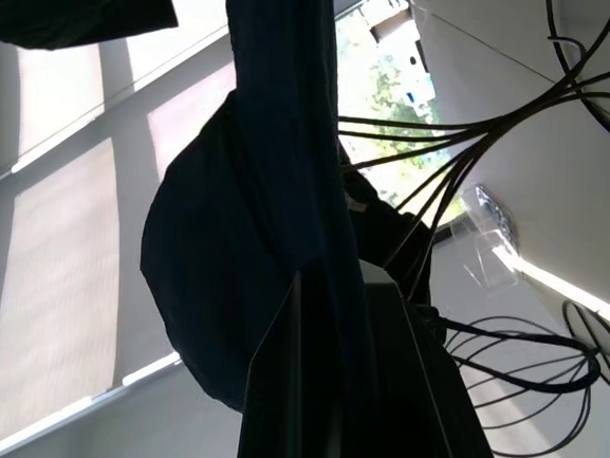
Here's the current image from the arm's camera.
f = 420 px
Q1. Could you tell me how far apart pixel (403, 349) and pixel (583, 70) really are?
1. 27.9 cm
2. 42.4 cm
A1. 1

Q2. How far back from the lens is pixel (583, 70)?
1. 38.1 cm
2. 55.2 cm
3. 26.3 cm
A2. 3

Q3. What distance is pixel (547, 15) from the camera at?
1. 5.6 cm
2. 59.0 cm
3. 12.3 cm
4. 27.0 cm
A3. 4

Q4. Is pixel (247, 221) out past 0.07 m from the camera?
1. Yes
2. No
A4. 1

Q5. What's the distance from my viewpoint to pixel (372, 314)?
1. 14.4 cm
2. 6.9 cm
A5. 2

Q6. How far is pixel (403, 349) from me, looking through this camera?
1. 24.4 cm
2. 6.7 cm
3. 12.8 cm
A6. 2

